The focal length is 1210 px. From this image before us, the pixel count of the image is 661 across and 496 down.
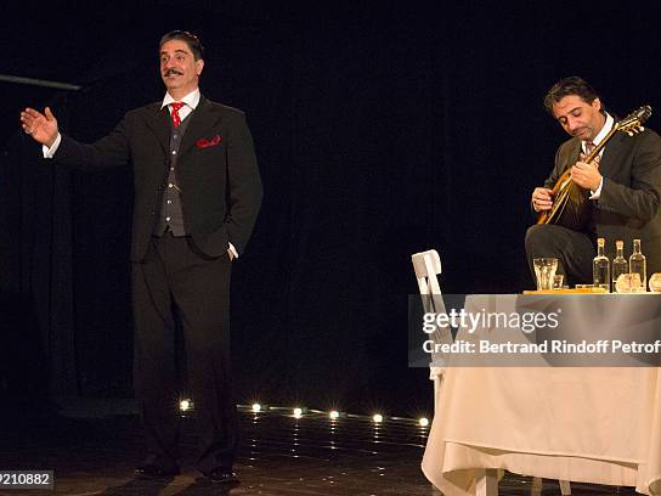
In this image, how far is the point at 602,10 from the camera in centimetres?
566

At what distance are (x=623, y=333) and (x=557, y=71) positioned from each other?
283 cm

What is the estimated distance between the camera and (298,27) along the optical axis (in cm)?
716

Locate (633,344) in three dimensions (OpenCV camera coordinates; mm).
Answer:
(841, 268, 3342)

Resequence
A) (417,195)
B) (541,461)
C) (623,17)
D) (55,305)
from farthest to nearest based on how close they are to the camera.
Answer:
1. (55,305)
2. (417,195)
3. (623,17)
4. (541,461)

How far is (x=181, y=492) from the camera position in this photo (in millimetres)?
4157

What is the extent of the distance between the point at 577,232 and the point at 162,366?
1.63 meters

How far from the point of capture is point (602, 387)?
338 cm

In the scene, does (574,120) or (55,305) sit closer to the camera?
(574,120)

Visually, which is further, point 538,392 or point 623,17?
point 623,17

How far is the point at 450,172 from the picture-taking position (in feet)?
20.9

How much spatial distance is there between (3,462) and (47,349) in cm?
308

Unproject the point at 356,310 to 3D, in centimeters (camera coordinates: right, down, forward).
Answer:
(15, 36, 688)

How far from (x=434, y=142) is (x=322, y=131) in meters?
0.85

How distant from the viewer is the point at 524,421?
11.5 ft

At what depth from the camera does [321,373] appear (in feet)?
23.2

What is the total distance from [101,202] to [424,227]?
255cm

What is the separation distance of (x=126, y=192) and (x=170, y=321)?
357 centimetres

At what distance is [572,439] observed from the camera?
11.2 feet

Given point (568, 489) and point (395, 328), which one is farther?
point (395, 328)

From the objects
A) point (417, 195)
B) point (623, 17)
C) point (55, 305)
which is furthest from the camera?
point (55, 305)

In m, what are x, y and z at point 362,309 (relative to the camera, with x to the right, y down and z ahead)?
(0.18, 0.35, 6.83)

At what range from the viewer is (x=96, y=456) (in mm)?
5209
